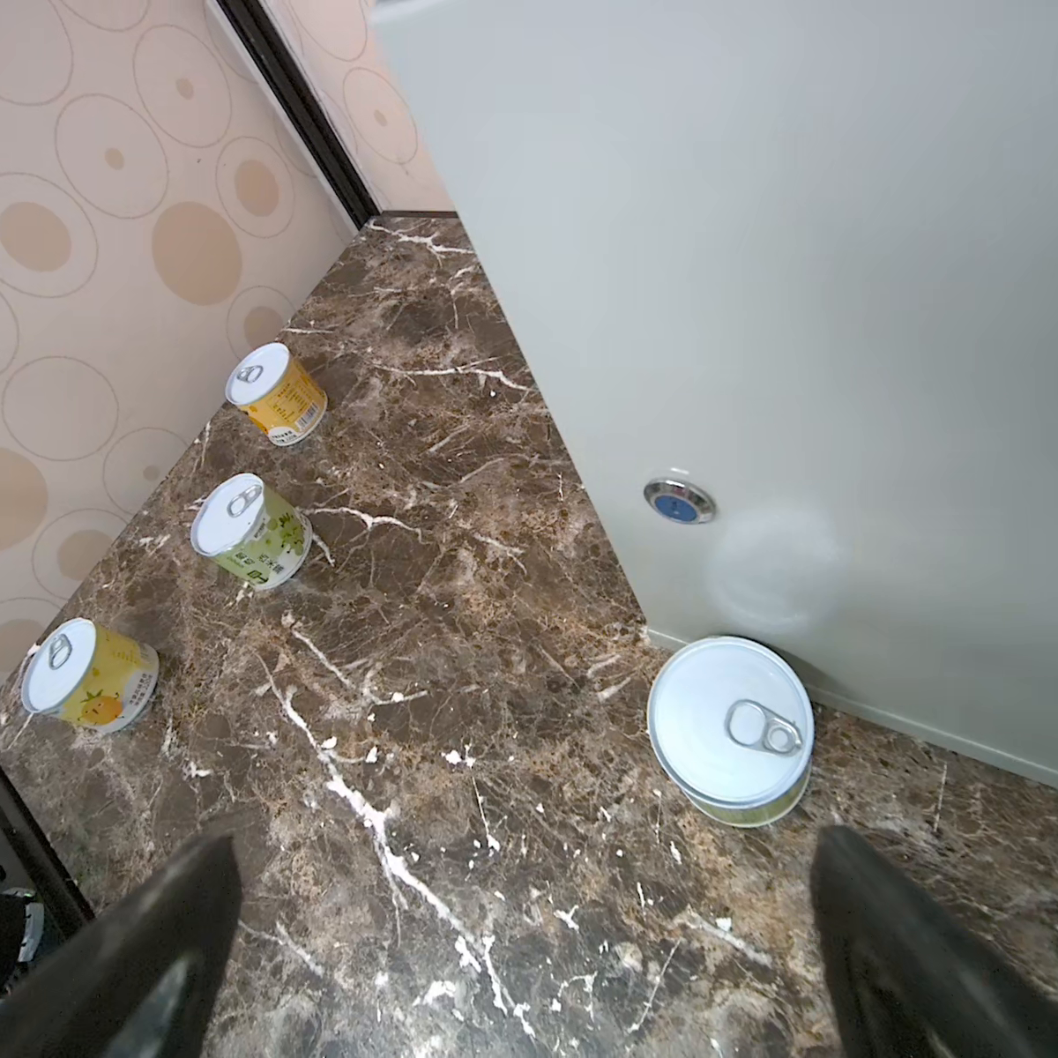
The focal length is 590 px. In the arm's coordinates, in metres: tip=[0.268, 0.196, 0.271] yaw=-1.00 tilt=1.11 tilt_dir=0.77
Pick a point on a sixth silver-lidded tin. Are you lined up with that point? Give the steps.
Sixth silver-lidded tin: at (726, 703)
Where the gripper would land if lowered vertically: (706, 926)
Gap right in the picture ≈ 0.031 m
Gap up in the picture ≈ 0.082 m
Picture right, in the arm's axes = (cos(yaw), sin(yaw)) = (cos(-1.00), sin(-1.00)) = (0.540, -0.841)
Picture up, in the arm's axes = (-sin(yaw), cos(yaw)) = (0.841, 0.540)
Move = gap right × picture right + gap up × picture up = 0.031 × (0.540, -0.841) + 0.082 × (0.841, 0.540) = (0.086, 0.018) m
Goal = tip + move = (0.268, 0.196) + (0.086, 0.018) = (0.354, 0.214) m
Distance to move = √(0.086² + 0.018²) = 0.088 m
Lined up (within 0.02 m)? 0.088 ≥ 0.02, so no
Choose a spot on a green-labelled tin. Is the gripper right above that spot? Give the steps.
Green-labelled tin: at (250, 531)
Where the gripper would land if lowered vertically: (706, 926)
Gap right in the picture ≈ -0.308 m
Gap up in the picture ≈ 0.256 m
Picture right, in the arm's axes = (cos(yaw), sin(yaw)) = (cos(-1.00), sin(-1.00)) = (0.540, -0.841)
Picture up, in the arm's axes = (-sin(yaw), cos(yaw)) = (0.841, 0.540)
Move = gap right × picture right + gap up × picture up = -0.308 × (0.540, -0.841) + 0.256 × (0.841, 0.540) = (0.049, 0.397) m
Goal = tip + move = (0.268, 0.196) + (0.049, 0.397) = (0.317, 0.593) m
Distance to move = √(0.049² + 0.397²) = 0.400 m
Lined up (within 0.02 m)? 0.400 ≥ 0.02, so no
